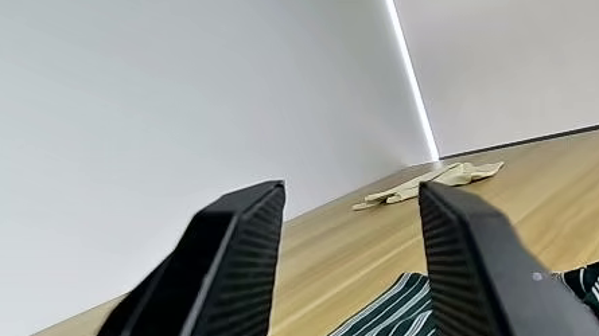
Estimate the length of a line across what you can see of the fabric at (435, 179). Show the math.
Physical span ≈ 29.3 cm
Edge pixels: (364, 199), (501, 162)
Span in pixels = √((501 - 364)² + (199 - 162)²) = 142 px
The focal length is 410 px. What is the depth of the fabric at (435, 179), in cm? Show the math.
Distance from the camera = focal length × physical span / span in pixels = 410 × 29.3 / 142 = 84.6 cm
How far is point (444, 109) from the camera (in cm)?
112.9
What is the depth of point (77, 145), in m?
0.66
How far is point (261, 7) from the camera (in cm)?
91.3
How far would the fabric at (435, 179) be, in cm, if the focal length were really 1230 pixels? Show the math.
Distance from the camera = focal length × physical span / span in pixels = 1230 × 29.3 / 142 = 253.8 cm
